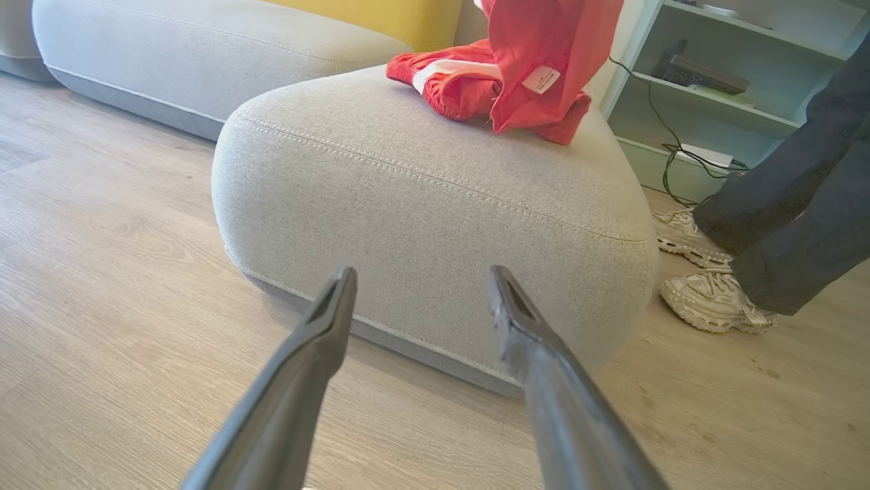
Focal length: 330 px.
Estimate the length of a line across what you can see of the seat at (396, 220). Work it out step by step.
Actual span ≈ 54.1 cm
Edges: (211, 183), (656, 272)
Span in pixels = √((656 − 211)² + (272 − 183)²) = 454 px
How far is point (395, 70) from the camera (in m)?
0.434
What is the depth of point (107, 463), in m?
0.359
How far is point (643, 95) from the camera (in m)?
1.302
